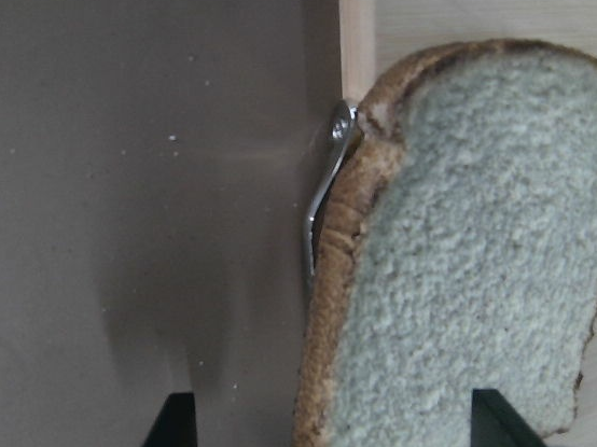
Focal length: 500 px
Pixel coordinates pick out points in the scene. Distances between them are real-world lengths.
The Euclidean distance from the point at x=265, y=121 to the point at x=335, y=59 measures 0.027m.
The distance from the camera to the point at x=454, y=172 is 0.137m.
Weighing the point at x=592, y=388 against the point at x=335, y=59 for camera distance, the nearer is the point at x=335, y=59.
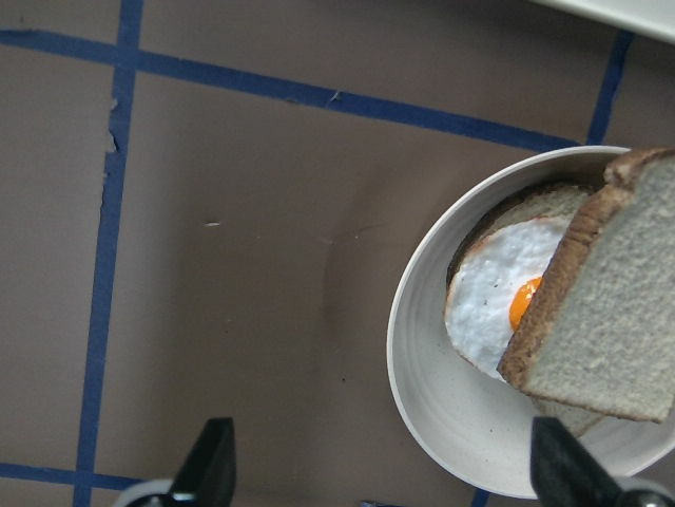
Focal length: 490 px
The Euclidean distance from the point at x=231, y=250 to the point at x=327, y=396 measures 0.101m.
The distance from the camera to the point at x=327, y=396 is 0.283m.
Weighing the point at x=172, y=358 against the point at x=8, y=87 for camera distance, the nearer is the point at x=8, y=87.
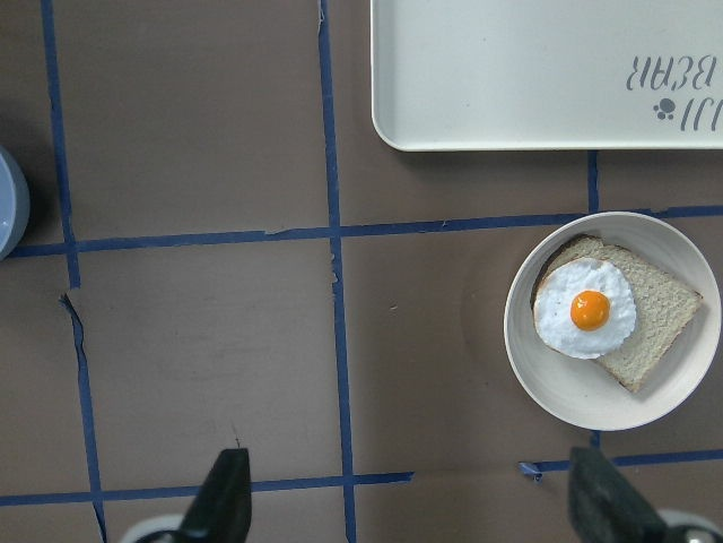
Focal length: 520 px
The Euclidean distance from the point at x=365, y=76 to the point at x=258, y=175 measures 0.132m.
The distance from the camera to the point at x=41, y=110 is 0.466m.
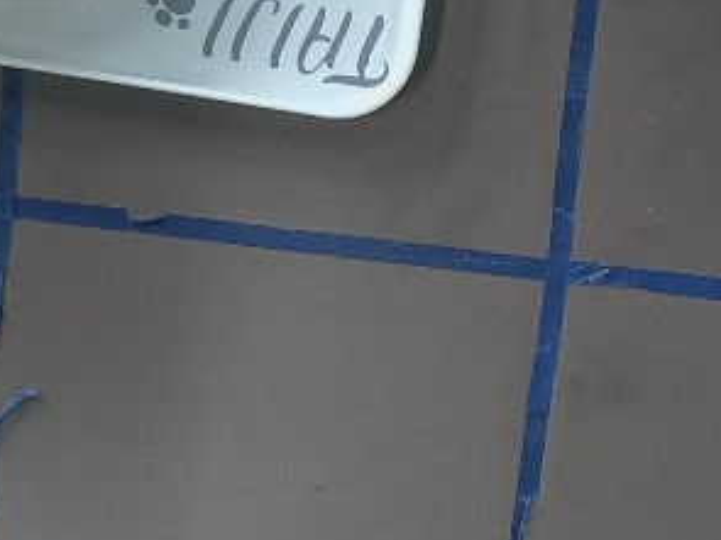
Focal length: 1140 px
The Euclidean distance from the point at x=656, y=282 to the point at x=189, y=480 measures 0.224m.
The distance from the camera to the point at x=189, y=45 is 0.505m.
